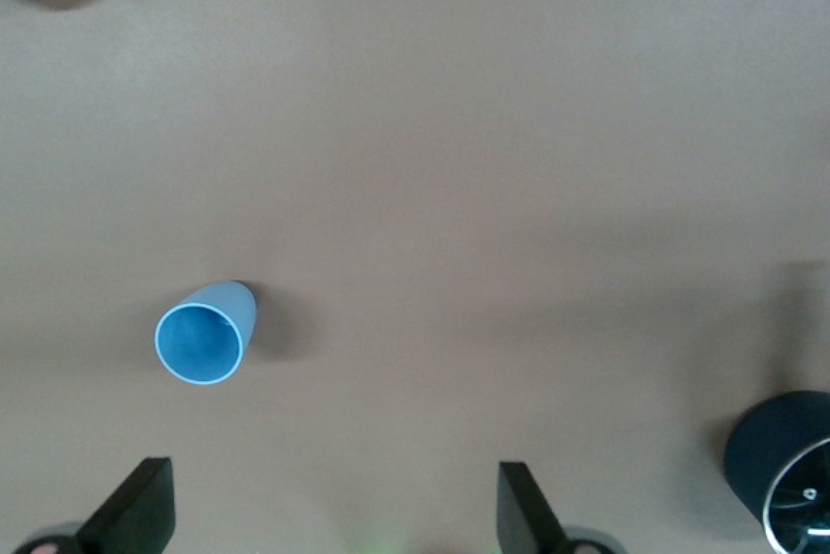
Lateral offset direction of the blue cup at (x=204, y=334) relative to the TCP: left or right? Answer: Left.
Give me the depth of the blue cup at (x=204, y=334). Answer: Roughly 0.552 m.
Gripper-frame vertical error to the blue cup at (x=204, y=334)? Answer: Down 0.046 m.
